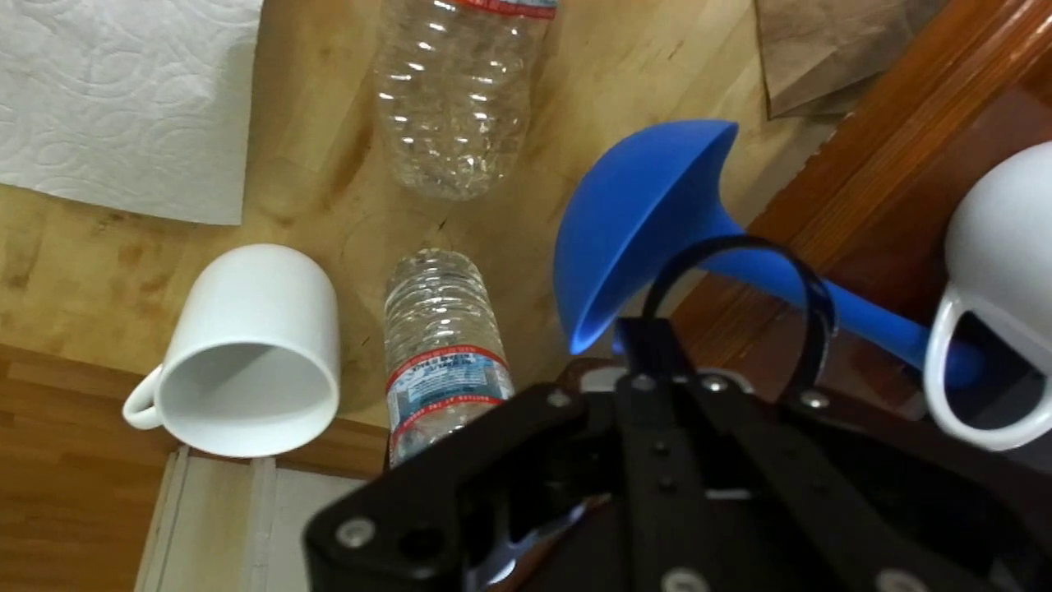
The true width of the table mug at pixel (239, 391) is 87 mm.
